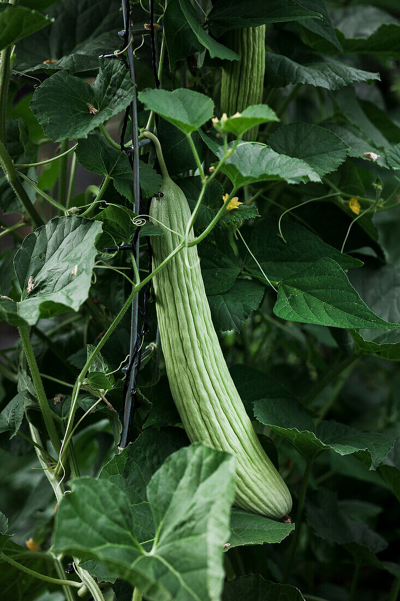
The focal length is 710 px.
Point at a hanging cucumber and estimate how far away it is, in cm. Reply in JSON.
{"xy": [206, 362], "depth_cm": 77.5}
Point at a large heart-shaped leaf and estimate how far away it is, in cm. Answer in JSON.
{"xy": [324, 299], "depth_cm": 79.3}
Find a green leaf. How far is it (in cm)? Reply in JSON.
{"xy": [320, 433], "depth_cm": 88.3}
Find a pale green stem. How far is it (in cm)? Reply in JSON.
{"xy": [40, 389], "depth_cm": 78.0}
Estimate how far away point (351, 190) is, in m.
1.025
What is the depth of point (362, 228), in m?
1.029
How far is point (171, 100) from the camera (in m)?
0.653
